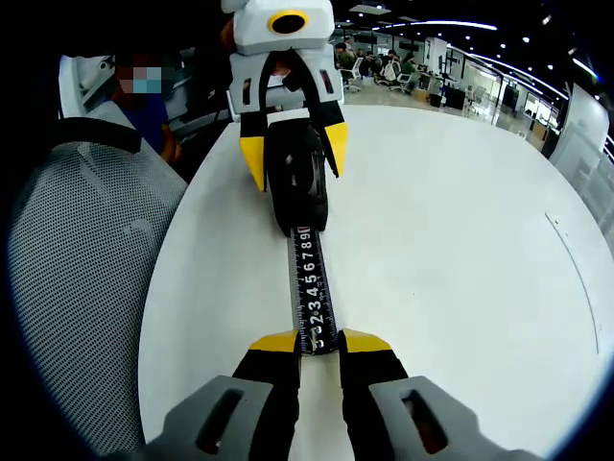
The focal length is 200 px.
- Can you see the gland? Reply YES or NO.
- NO
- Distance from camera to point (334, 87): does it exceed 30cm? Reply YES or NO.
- NO
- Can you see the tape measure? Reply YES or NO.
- YES
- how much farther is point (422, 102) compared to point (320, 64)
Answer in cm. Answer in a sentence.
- Point (422, 102) sits 286.9cm further back.
